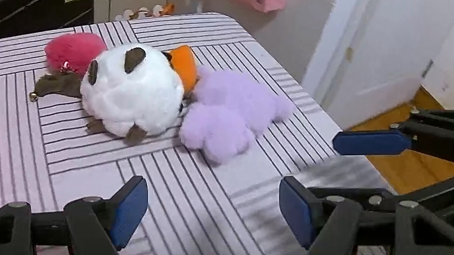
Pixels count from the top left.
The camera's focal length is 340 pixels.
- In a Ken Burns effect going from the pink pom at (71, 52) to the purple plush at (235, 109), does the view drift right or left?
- right
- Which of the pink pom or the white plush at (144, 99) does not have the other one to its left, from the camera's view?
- the pink pom
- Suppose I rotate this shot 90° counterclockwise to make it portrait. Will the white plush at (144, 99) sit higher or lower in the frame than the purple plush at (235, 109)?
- lower
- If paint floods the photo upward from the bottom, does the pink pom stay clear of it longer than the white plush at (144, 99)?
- yes
